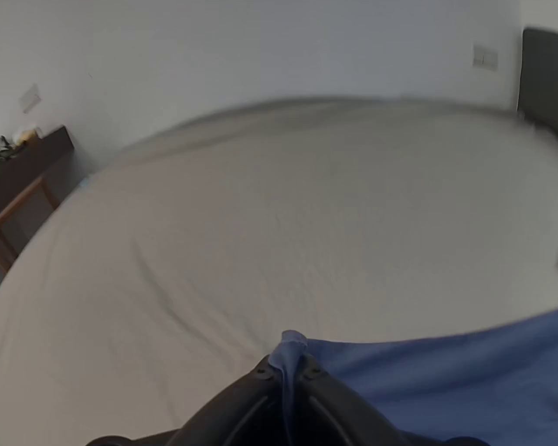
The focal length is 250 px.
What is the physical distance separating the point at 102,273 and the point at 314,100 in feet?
2.920

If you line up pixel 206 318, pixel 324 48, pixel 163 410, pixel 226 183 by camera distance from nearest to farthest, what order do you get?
pixel 163 410
pixel 206 318
pixel 226 183
pixel 324 48

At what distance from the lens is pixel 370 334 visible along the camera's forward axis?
186mm

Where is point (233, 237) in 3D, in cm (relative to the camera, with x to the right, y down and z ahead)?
(-6.0, 1.8, 31.9)

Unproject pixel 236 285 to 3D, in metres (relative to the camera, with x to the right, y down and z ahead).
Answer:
(-0.046, 0.066, 0.254)

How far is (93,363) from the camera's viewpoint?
0.192 m

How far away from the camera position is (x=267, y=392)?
7.3 cm

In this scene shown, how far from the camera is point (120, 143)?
985mm

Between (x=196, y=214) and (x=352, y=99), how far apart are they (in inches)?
30.70

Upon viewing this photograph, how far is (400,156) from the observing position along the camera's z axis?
1.431 ft

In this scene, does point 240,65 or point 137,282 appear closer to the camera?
point 137,282

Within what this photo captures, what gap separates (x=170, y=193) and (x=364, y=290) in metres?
0.399

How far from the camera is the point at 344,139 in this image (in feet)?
1.742

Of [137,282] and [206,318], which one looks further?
[137,282]

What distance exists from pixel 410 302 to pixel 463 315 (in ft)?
0.181

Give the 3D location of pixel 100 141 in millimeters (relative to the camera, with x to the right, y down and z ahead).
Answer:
(-856, -415, 963)

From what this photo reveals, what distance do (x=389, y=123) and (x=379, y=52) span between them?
1.525 ft

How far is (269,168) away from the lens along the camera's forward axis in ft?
1.508

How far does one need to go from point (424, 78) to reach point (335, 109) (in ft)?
1.706

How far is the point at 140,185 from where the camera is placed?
1.752ft

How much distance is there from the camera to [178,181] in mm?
494

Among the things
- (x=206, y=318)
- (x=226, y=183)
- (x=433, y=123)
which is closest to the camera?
(x=206, y=318)

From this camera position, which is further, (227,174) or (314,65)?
(314,65)
